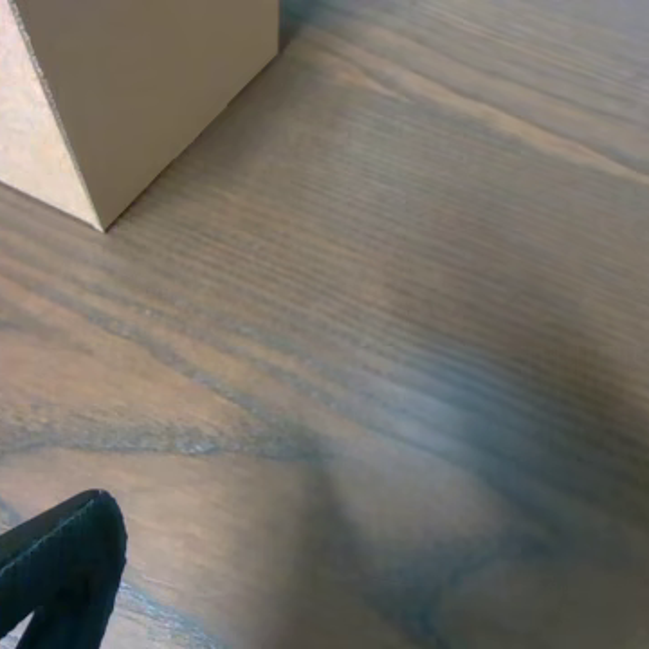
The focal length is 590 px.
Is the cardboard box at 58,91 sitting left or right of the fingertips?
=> left
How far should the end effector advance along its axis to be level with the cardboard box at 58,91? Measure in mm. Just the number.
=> 113
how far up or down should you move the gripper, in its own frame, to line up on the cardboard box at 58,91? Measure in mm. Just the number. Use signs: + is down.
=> -62
